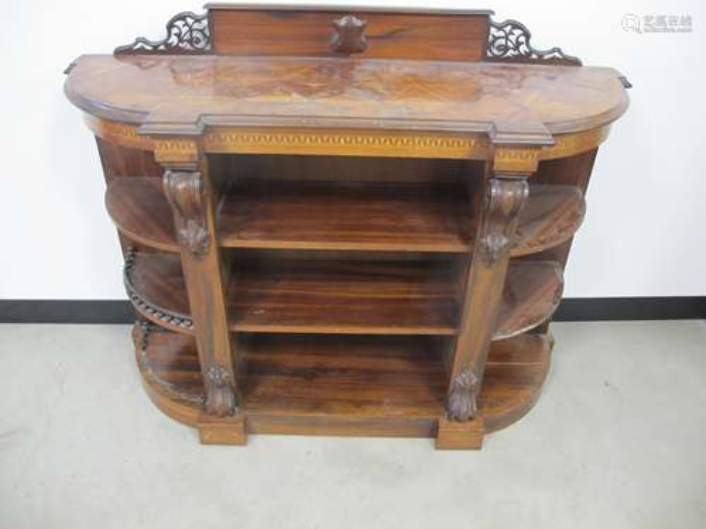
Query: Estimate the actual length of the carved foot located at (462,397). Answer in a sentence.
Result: A ruler laid along the carved foot located at (462,397) would read about 0.16 m.
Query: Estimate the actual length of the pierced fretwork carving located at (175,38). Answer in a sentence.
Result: A ruler laid along the pierced fretwork carving located at (175,38) would read about 0.29 m.
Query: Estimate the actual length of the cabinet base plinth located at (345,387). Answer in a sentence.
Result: A ruler laid along the cabinet base plinth located at (345,387) would read about 1.30 m.
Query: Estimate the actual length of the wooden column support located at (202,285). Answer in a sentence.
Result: A ruler laid along the wooden column support located at (202,285) would read about 0.87 m.
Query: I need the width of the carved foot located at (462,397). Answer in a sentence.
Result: The width of the carved foot located at (462,397) is 0.08 m.
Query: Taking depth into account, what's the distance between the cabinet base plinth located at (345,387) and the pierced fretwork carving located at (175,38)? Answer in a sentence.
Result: A string stretched from the cabinet base plinth located at (345,387) to the pierced fretwork carving located at (175,38) would measure 1.22 m.
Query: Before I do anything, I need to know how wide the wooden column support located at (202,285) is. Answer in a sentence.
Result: The real width of the wooden column support located at (202,285) is roughly 0.11 m.
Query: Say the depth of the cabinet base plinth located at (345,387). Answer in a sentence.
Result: The cabinet base plinth located at (345,387) has a depth from the camera of 2.88 m.
